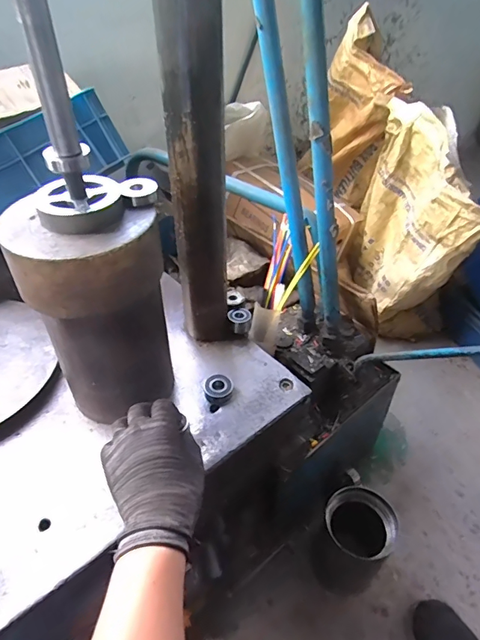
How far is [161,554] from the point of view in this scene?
380 mm

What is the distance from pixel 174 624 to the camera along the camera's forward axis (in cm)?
35.9

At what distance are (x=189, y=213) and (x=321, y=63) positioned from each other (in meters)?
0.233

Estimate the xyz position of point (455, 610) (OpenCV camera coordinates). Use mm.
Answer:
(391, 527, 811)

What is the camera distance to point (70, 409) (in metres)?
0.574

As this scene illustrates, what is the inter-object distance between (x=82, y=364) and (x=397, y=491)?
30.50 inches

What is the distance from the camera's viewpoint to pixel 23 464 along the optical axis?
0.525 meters

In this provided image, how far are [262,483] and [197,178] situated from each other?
1.943 ft

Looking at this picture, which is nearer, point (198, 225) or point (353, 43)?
point (198, 225)

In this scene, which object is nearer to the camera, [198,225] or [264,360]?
[198,225]

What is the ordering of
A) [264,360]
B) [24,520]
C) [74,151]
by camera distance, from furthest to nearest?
1. [264,360]
2. [24,520]
3. [74,151]

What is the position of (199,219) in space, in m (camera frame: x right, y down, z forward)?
(-0.049, -0.123, 0.544)

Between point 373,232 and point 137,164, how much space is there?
2.069 ft

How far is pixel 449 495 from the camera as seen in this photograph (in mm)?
978

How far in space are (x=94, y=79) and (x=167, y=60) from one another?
2.394 feet

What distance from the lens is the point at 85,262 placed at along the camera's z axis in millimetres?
386

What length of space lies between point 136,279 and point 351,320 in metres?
0.533

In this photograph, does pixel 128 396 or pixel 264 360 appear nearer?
pixel 128 396

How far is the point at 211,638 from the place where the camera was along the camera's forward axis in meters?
0.763

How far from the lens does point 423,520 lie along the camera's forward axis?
0.933 metres

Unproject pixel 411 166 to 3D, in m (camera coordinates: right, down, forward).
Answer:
(0.398, -0.357, 1.041)

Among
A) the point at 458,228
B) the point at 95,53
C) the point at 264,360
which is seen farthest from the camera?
the point at 95,53

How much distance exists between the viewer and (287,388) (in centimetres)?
60.6
